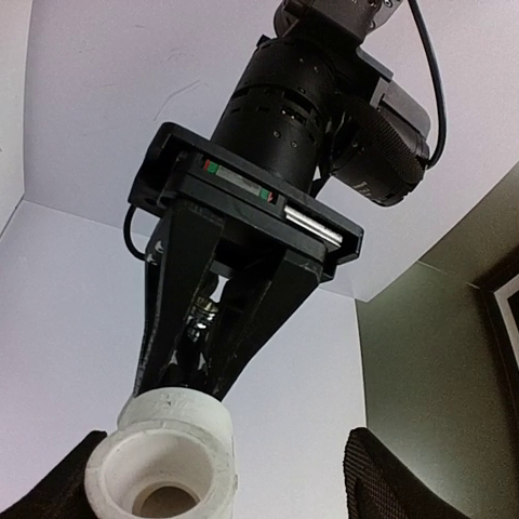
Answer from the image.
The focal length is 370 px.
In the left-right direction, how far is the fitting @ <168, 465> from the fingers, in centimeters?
left: 1.8 cm
